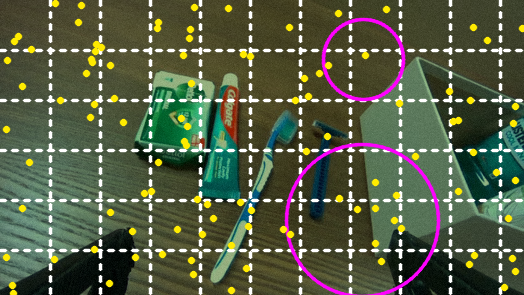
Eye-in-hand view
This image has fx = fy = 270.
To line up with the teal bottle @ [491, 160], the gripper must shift right.
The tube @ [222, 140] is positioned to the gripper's left.
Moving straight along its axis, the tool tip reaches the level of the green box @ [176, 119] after 5.5 inches.
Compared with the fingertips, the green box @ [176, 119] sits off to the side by 2.9 inches left.
